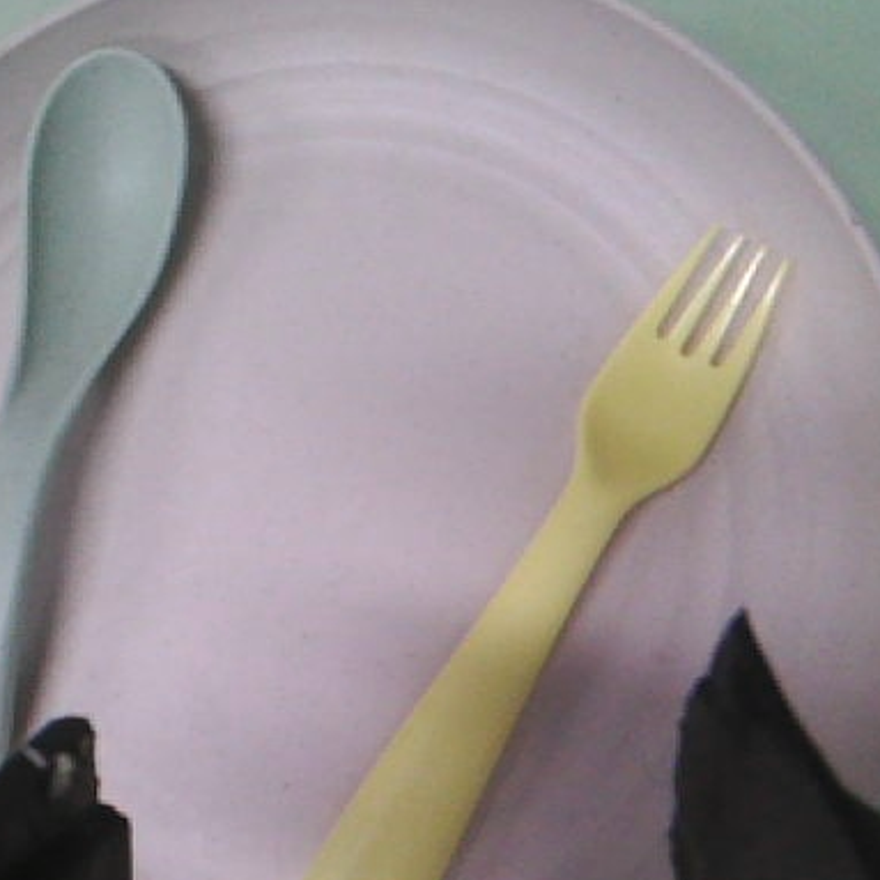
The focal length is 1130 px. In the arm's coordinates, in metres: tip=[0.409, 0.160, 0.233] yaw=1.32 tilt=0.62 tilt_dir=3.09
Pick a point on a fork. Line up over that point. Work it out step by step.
Fork: at (655, 407)
Going straight down, the gripper lands at: (471, 781)
Offset right in the picture ≈ 0.040 m
Offset up in the picture ≈ 0.071 m
Picture right, in the arm's axes = (cos(yaw), sin(yaw)) = (cos(1.32), sin(1.32)) = (0.248, 0.969)
Picture up, in the arm's axes = (-sin(yaw), cos(yaw)) = (-0.969, 0.248)
Move = offset right × picture right + offset up × picture up = 0.040 × (0.248, 0.969) + 0.071 × (-0.969, 0.248) = (-0.059, 0.056) m
New position = tip + move = (0.409, 0.160) + (-0.059, 0.056) = (0.350, 0.216) m
Length of the move = √((-0.059)² + 0.056²) = 0.081 m
Lined up before moving (within 0.02 m)? 0.081 ≥ 0.02, so no
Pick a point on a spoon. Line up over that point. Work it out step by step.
Spoon: at (109, 143)
Going straight down, the gripper lands at: (471, 781)
Offset right in the picture ≈ -0.070 m
Offset up in the picture ≈ 0.133 m
Picture right, in the arm's axes = (cos(yaw), sin(yaw)) = (cos(1.32), sin(1.32)) = (0.248, 0.969)
Picture up, in the arm's axes = (-sin(yaw), cos(yaw)) = (-0.969, 0.248)
Move = offset right × picture right + offset up × picture up = -0.070 × (0.248, 0.969) + 0.133 × (-0.969, 0.248) = (-0.146, -0.035) m
New position = tip + move = (0.409, 0.160) + (-0.146, -0.035) = (0.263, 0.125) m
Length of the move = √((-0.146)² + (-0.035)²) = 0.150 m
Lined up before moving (within 0.02 m)? 0.150 ≥ 0.02, so no
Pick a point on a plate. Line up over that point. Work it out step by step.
Plate: at (460, 155)
Going straight down, the gripper lands at: (471, 781)
Offset right in the picture ≈ 0.003 m
Offset up in the picture ≈ 0.132 m
Picture right, in the arm's axes = (cos(yaw), sin(yaw)) = (cos(1.32), sin(1.32)) = (0.248, 0.969)
Picture up, in the arm's axes = (-sin(yaw), cos(yaw)) = (-0.969, 0.248)
Move = offset right × picture right + offset up × picture up = 0.003 × (0.248, 0.969) + 0.132 × (-0.969, 0.248) = (-0.127, 0.036) m
New position = tip + move = (0.409, 0.160) + (-0.127, 0.036) = (0.282, 0.196) m
Length of the move = √((-0.127)² + 0.036²) = 0.132 m
Lined up before moving (within 0.02 m)? 0.132 ≥ 0.02, so no
